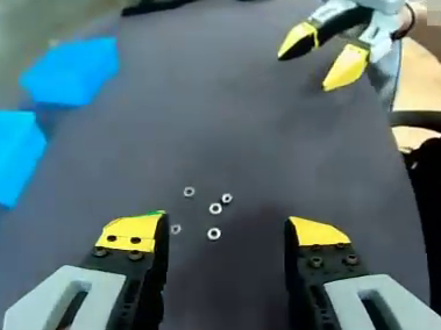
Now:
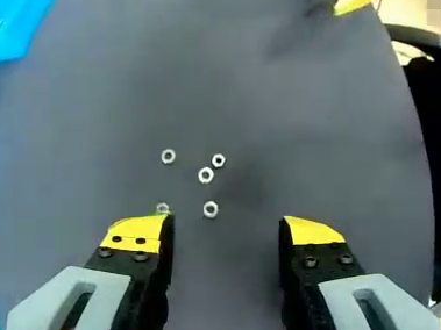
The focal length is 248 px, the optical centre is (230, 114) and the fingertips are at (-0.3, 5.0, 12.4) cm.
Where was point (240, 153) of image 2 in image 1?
[247, 195]
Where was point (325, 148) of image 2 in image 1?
[319, 198]
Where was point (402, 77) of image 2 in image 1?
[395, 145]
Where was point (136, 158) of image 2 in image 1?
[161, 190]
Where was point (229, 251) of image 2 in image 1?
[234, 272]
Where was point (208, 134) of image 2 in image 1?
[222, 178]
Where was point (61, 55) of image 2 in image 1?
[116, 110]
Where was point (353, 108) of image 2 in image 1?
[347, 170]
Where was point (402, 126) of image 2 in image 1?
[393, 185]
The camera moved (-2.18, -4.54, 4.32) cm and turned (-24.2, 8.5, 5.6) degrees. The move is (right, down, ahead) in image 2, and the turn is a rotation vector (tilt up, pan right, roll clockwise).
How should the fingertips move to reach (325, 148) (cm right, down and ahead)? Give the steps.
Match in image 1: (319, 198)
Lens distortion: too large to triangulate
Depth ≈ 16.6 cm
Right of the camera ≈ 6.7 cm
Down from the camera ≈ 2.4 cm
Offset = (right, down, depth) - fingertips = (6.7, 2.4, 16.6) - (-0.3, 5.0, 12.4) = (7.0, -2.6, 4.2) cm
Between the fingers? no
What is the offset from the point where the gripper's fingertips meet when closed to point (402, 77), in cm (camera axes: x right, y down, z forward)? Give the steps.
Match in image 1: (395, 145)
Lens distortion: too large to triangulate
Depth ≈ 18.7 cm
Right of the camera ≈ 15.9 cm
Down from the camera ≈ -3.4 cm
Offset = (right, down, depth) - fingertips = (15.9, -3.4, 18.7) - (-0.3, 5.0, 12.4) = (16.2, -8.4, 6.3) cm
Between the fingers? no
